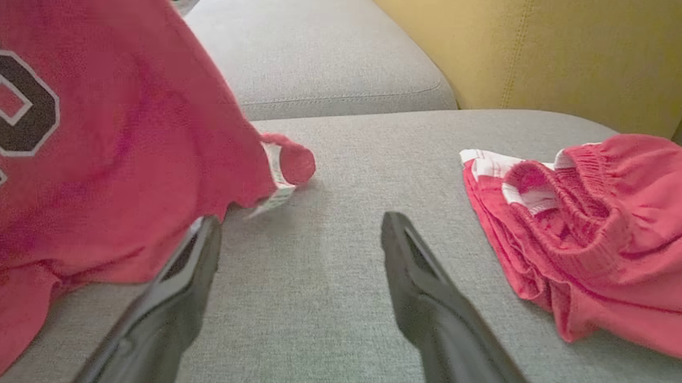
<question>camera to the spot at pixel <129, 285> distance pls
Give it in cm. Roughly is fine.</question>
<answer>approximately 22 cm</answer>
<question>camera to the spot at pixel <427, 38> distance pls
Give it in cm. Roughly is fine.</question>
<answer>approximately 82 cm</answer>
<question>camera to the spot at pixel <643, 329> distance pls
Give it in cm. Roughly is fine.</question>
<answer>approximately 20 cm</answer>
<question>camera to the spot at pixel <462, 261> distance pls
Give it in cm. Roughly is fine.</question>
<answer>approximately 25 cm</answer>
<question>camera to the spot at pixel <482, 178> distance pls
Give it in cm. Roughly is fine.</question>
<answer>approximately 30 cm</answer>
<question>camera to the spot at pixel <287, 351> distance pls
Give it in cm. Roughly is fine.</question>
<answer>approximately 20 cm</answer>
